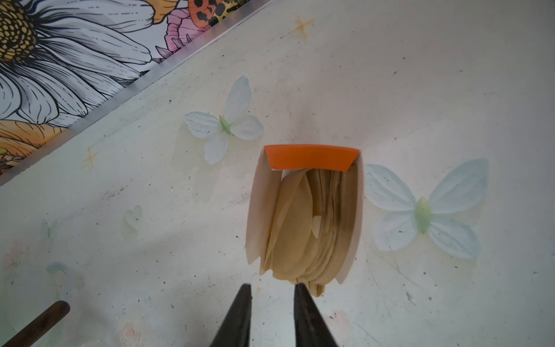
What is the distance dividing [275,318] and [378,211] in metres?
0.159

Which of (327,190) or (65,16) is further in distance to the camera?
(65,16)

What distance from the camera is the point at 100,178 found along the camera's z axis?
0.317 meters

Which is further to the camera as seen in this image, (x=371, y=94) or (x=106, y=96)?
(x=106, y=96)

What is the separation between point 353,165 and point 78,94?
17.52 inches

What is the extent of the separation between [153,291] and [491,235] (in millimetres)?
388

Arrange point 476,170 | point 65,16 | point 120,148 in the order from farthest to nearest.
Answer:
1. point 120,148
2. point 65,16
3. point 476,170

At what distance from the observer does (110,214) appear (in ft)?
0.999

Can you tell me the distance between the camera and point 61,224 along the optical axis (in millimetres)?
335

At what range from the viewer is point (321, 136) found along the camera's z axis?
0.222m

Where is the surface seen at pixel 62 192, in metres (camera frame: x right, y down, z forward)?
(-0.370, 0.013, 0.341)

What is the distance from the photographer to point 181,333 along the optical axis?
25.4 centimetres

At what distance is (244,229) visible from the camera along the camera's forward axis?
0.787ft

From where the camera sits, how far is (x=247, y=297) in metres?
0.083

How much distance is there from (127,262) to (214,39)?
332 millimetres

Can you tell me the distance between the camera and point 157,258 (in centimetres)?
27.3

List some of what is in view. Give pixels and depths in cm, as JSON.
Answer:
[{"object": "tabletop", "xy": [421, 90], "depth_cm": 19.9}, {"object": "orange-ended paper sleeve", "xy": [311, 158], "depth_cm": 11.2}]

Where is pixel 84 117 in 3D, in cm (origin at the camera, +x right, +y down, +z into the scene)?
(-35.0, -11.7, 36.3)
